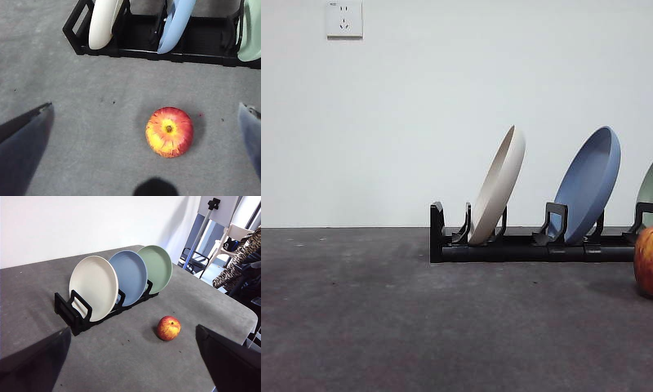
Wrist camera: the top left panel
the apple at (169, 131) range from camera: 38 centimeters
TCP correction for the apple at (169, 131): 2 centimeters right / 16 centimeters down
